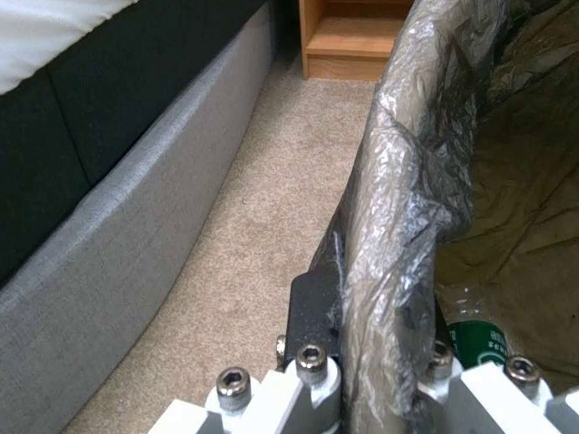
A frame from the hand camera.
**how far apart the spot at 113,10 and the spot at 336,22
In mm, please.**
approx. 735 mm

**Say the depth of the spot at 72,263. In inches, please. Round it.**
approx. 18 in

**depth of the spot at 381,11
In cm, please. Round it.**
approx. 115 cm

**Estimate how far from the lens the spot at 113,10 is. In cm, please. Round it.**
approx. 51 cm

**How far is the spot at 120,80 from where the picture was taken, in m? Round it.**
approx. 0.54 m

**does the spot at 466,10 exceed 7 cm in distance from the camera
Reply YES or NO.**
YES

